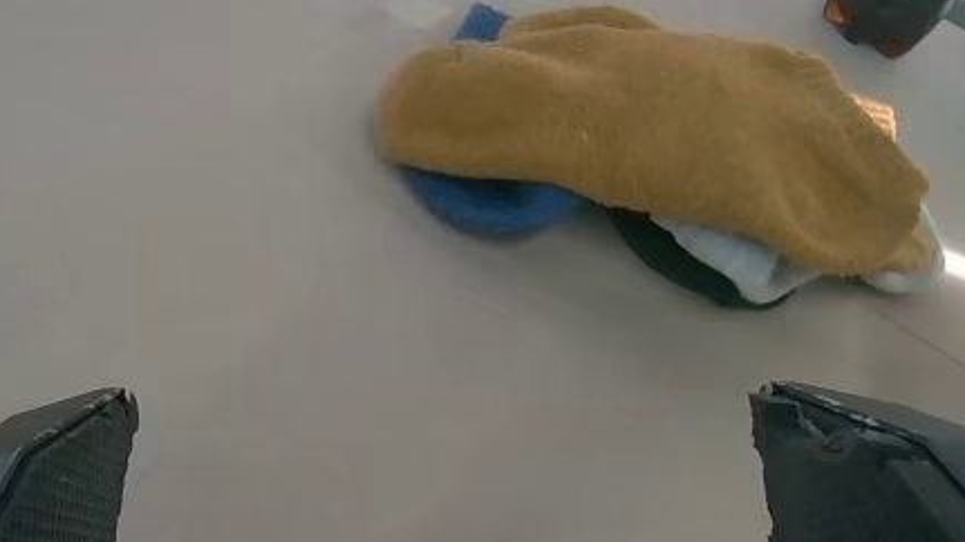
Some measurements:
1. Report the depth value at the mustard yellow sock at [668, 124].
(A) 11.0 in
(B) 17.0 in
A
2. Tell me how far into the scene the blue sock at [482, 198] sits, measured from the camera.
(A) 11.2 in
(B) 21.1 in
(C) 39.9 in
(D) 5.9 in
A
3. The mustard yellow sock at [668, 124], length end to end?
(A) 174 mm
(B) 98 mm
A
